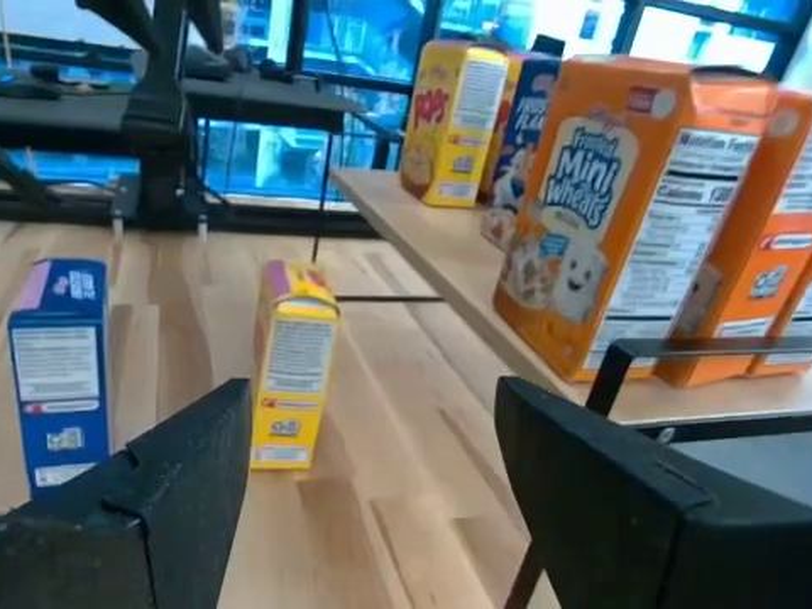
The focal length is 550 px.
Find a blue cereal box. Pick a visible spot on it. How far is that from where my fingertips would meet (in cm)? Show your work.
Where the fingertips would meet: pixel (382, 398), depth ≈ 10.9 cm
Blue cereal box: pixel (515, 142), depth ≈ 36.5 cm
Forward = object depth - fingertip depth = 36.5 - 10.9 = 25.6 cm
Right of the fingertips ≈ 11.4 cm
Down from the fingertips ≈ -12.7 cm
Straight-line distance = √(forward² + right² + down²) = √(25.6² + 11.4² + (-12.7)²) = 30.8 cm
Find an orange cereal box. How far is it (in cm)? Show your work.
Pixel: (462, 68)
Edge pixels: (432, 203), (468, 43)
Apparent size = √((468 - 432)² + (203 - 43)²) = 164 px
Real size ≈ 12.2 cm
Distance = focal length × real size / apparent size = 550 × 12.2 / 164 = 40.9 cm
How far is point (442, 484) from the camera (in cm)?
37.5
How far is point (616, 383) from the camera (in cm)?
19.4
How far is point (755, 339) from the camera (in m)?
0.219
